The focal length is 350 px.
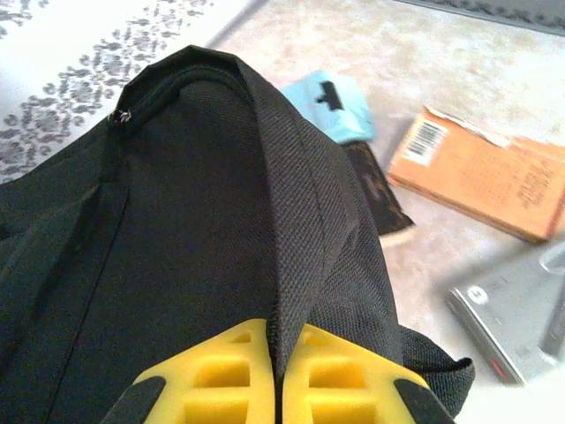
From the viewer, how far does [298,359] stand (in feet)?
0.232

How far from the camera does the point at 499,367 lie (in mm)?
283

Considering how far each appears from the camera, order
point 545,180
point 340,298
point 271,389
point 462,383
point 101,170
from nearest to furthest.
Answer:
point 271,389, point 340,298, point 462,383, point 101,170, point 545,180

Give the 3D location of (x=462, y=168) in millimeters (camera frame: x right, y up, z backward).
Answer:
(204, 51, -379)

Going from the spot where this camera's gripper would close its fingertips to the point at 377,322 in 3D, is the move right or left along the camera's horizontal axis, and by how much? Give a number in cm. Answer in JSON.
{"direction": "right", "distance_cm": 3.1}

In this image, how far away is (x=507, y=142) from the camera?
37.9 centimetres

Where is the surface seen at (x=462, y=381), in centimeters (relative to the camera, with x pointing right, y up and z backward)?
(7.5, -6.8, -14.0)

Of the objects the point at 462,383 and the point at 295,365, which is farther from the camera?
the point at 462,383

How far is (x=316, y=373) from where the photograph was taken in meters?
0.071

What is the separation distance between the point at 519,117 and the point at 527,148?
8.2cm

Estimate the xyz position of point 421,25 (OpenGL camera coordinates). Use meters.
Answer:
(0.228, 0.299, -0.541)

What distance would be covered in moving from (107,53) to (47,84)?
9.2 centimetres

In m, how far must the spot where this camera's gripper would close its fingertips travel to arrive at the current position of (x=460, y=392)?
0.095

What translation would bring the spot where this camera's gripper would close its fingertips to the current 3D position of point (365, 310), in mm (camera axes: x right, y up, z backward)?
(27, 5, -14)

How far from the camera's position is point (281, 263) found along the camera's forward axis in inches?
2.96

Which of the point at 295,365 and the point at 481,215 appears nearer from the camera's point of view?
the point at 295,365

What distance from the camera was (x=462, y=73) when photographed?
478mm

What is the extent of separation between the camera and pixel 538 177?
0.358 metres

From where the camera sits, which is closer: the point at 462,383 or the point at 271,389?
the point at 271,389

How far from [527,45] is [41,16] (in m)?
0.633

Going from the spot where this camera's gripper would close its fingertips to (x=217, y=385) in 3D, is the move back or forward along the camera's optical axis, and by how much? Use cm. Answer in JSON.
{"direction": "back", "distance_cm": 2.1}

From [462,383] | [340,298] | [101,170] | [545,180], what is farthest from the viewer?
[545,180]

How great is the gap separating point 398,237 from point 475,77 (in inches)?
11.18

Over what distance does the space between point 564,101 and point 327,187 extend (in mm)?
505

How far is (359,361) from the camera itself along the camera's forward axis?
7.0cm

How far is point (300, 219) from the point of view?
0.266 feet

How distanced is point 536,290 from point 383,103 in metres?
0.290
